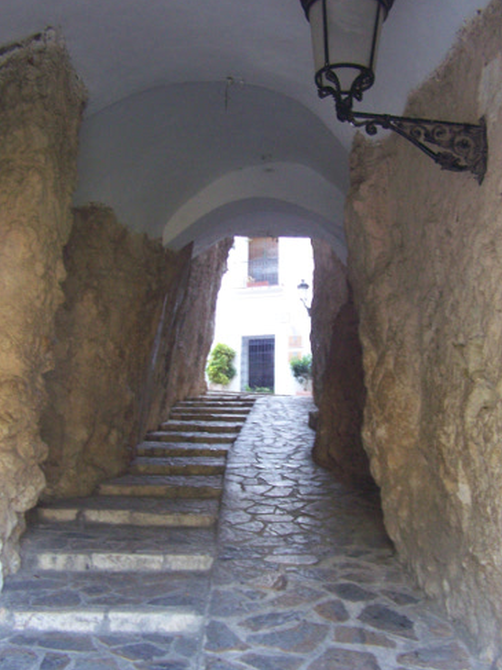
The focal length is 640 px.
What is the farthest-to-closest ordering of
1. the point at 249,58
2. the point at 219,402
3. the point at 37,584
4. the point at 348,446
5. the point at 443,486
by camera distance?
the point at 219,402, the point at 348,446, the point at 249,58, the point at 37,584, the point at 443,486

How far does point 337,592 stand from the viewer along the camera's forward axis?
366cm

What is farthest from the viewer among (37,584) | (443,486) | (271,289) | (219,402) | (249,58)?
(271,289)

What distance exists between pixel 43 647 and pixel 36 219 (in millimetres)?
2210

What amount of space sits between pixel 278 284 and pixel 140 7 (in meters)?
20.4

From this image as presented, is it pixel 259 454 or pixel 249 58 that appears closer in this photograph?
pixel 249 58

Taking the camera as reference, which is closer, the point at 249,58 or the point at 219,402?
the point at 249,58

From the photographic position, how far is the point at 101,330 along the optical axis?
19.1 ft

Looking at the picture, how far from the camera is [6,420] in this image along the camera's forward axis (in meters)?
3.49

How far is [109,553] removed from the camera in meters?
4.07

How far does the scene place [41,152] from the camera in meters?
3.62

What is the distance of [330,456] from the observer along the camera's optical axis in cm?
716

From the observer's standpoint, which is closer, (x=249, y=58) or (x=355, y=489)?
(x=249, y=58)

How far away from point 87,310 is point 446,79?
3.66 meters

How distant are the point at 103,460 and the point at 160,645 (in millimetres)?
3056

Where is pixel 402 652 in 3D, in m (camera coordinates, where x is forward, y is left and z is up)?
(2.90, -0.70, -1.47)

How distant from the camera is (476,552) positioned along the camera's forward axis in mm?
2672

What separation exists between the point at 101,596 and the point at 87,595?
0.08m

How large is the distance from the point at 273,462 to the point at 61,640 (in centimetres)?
447

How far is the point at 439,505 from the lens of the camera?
10.4 ft

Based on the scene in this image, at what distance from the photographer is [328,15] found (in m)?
2.66

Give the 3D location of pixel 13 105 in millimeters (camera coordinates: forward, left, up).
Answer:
(3611, 1315, 1266)

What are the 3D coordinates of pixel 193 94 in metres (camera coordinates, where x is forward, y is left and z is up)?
(5.07, 0.45, 1.86)
